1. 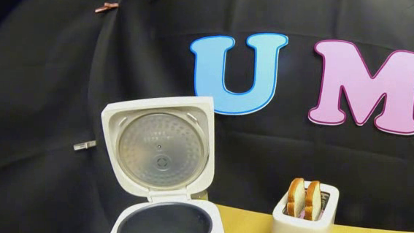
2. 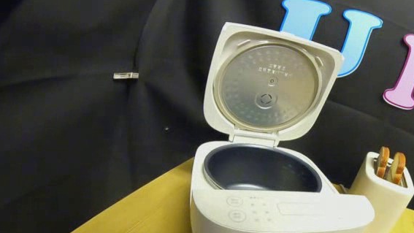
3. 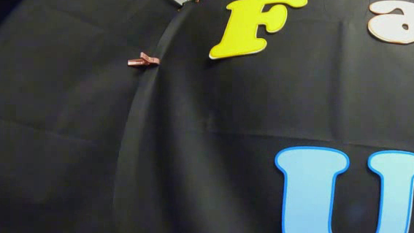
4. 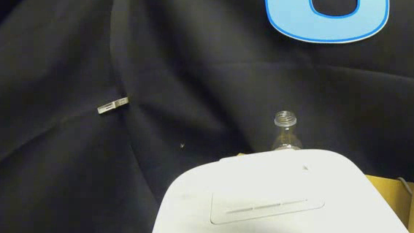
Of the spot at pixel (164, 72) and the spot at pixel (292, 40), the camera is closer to the spot at pixel (292, 40).
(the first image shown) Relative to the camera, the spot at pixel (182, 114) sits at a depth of 48.6 centimetres.
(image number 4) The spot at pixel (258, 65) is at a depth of 56.6 centimetres.
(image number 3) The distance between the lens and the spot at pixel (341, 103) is 46.9 centimetres.
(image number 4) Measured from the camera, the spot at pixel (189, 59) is 65.8 centimetres away.
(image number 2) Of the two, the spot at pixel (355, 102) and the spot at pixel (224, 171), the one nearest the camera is the spot at pixel (224, 171).
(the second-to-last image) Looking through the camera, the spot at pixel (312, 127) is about 49.0 centimetres away.
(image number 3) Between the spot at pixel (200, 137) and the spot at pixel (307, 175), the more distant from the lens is the spot at pixel (200, 137).
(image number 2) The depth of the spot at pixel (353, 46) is 61.7 centimetres.
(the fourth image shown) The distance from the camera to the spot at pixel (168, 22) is 65.8 centimetres.
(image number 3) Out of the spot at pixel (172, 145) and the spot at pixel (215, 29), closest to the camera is the spot at pixel (172, 145).
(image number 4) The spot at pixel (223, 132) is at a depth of 68.5 centimetres.
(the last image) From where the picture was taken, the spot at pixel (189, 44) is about 64.5 centimetres away.
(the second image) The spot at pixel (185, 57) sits 86.3 centimetres from the camera.
